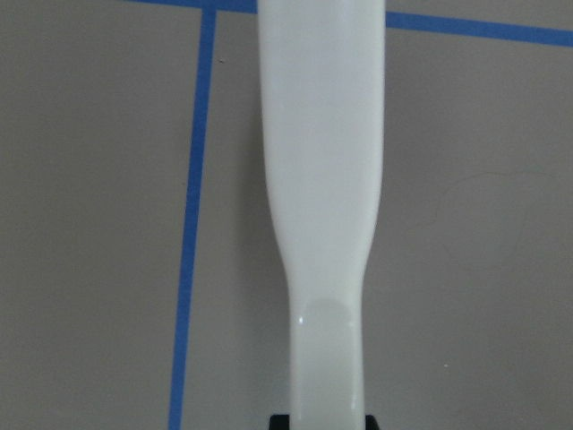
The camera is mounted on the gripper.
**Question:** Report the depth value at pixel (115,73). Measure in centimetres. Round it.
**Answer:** 29 centimeters

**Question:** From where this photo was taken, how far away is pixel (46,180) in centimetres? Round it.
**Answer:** 30 centimeters

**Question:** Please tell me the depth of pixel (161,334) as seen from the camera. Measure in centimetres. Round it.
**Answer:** 31 centimeters

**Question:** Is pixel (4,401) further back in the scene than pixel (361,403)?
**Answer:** yes

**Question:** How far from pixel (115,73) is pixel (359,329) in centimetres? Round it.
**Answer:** 25 centimeters

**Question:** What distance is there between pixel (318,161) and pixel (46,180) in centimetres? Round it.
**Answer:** 26 centimeters

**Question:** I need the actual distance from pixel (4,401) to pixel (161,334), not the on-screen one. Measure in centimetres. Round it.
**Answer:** 14 centimeters

